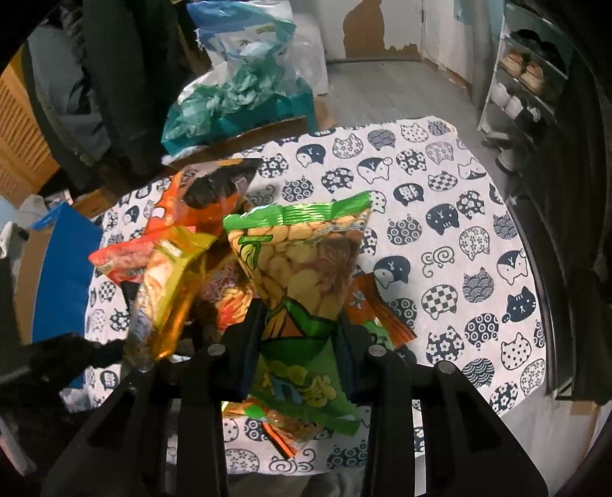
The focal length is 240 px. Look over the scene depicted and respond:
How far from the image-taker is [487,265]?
192mm

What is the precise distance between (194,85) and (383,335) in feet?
2.11

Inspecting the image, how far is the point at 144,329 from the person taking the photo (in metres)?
0.13

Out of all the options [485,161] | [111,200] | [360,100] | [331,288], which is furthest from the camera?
[360,100]

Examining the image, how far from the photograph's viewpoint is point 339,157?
0.958ft

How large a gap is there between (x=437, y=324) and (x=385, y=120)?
942mm

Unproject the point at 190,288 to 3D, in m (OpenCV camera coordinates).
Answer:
(-0.073, 0.029, 0.150)

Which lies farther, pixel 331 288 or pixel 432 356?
pixel 432 356

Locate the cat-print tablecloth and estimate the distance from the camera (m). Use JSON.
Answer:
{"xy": [440, 237], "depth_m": 0.225}

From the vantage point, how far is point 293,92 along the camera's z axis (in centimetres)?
40.2

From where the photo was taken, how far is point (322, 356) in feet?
0.34

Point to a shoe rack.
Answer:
(524, 80)

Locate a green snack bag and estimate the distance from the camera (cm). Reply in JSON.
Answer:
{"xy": [302, 268], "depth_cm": 10.1}

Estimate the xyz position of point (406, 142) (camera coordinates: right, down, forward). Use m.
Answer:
(0.149, -0.142, 0.272)

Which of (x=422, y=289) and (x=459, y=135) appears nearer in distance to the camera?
(x=422, y=289)

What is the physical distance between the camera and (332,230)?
0.358ft

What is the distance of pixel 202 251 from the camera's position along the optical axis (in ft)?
0.48

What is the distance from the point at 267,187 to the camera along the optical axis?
0.30 meters

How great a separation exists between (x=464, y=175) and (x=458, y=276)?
0.13m

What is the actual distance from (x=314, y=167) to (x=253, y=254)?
8.53 inches
